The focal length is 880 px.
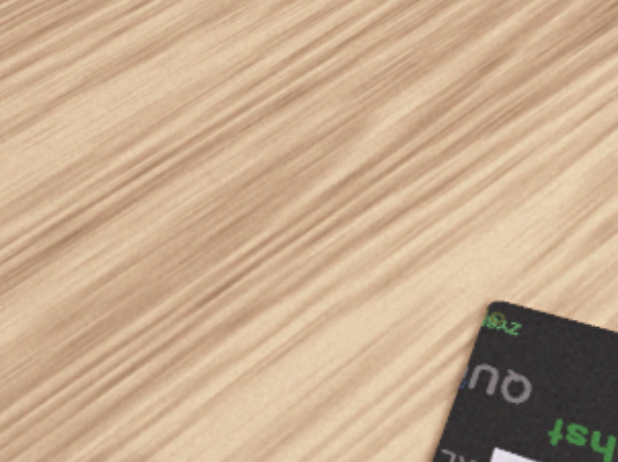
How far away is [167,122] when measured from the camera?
0.300m

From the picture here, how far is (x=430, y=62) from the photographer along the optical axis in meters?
0.313

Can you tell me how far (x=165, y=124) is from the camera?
300mm

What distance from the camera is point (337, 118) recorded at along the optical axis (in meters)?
0.296

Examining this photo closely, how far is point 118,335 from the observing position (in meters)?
0.239

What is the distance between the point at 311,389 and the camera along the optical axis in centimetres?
22.6

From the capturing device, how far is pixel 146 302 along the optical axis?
0.247m
